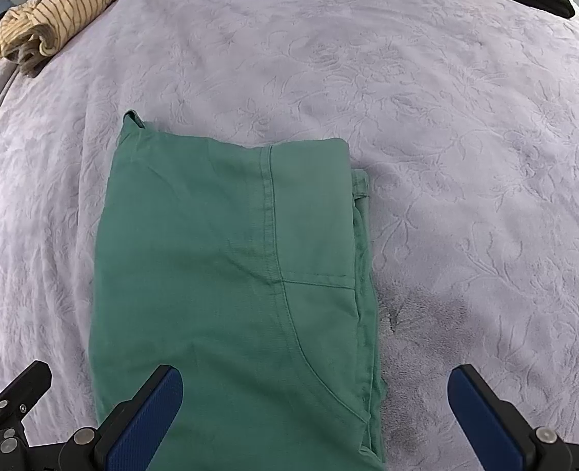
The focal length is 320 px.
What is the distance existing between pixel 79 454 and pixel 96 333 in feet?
0.719

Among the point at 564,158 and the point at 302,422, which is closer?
the point at 302,422

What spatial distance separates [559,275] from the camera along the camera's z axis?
0.676ft

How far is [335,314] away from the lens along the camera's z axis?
0.211 meters

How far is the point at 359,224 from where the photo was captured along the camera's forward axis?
0.241 metres

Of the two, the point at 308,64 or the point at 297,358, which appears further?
the point at 308,64

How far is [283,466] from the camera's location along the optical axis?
7.13 inches

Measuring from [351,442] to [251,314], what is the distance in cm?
11.5

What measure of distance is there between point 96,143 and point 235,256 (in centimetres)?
28.7

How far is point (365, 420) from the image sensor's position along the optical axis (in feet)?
0.582

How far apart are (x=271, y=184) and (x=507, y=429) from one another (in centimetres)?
22.2

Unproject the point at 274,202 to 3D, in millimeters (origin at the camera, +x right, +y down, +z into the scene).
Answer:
(-12, -26, 241)

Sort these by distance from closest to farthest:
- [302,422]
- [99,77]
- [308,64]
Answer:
[302,422]
[308,64]
[99,77]

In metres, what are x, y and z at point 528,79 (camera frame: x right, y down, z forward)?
(0.283, -0.207, 0.270)

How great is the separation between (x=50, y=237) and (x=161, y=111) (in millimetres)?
220

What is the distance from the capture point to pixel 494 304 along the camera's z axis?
21.2 cm

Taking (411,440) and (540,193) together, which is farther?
(540,193)

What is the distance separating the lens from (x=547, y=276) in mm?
208

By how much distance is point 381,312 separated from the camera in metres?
0.226

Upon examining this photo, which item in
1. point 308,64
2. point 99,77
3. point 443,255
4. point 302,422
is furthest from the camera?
point 99,77

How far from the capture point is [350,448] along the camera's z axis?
17.5 cm

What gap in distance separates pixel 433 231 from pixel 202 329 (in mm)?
200

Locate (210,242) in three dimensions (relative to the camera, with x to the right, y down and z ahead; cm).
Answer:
(-6.2, 0.5, 24.2)
